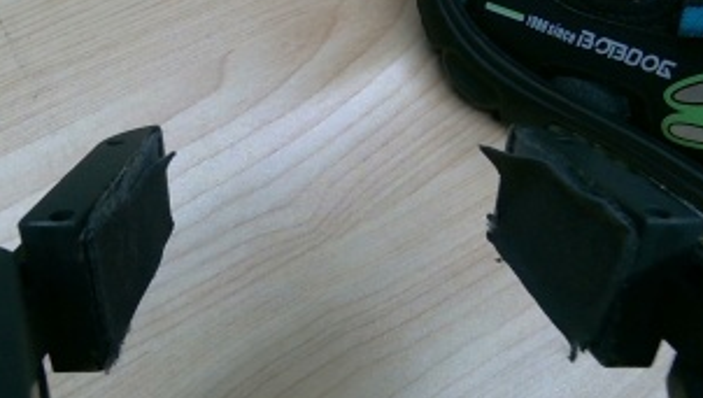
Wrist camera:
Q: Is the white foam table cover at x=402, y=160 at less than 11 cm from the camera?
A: This photo doesn't show any white foam table cover.
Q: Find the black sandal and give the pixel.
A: x=622, y=22
